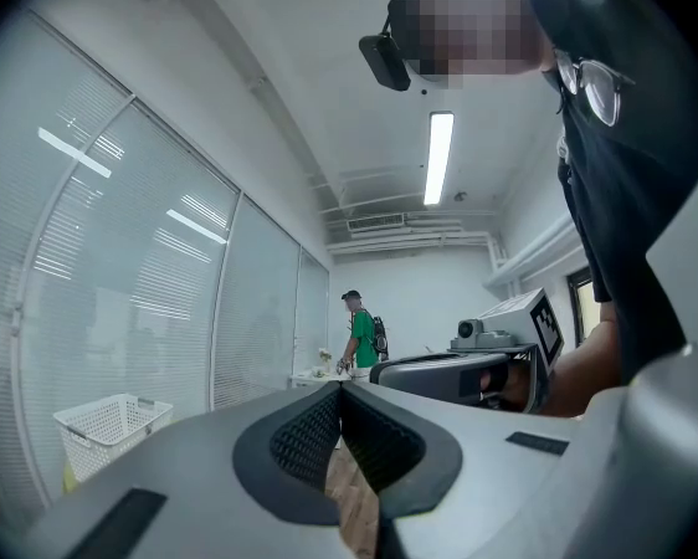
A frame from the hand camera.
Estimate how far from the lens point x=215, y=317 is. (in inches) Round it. 43 inches
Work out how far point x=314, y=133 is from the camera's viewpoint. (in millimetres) 1901 millimetres
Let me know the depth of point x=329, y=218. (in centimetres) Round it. 341 centimetres
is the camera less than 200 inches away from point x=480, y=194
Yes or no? yes
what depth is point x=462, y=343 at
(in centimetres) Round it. 18 centimetres
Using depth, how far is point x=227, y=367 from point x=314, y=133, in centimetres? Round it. 255 centimetres
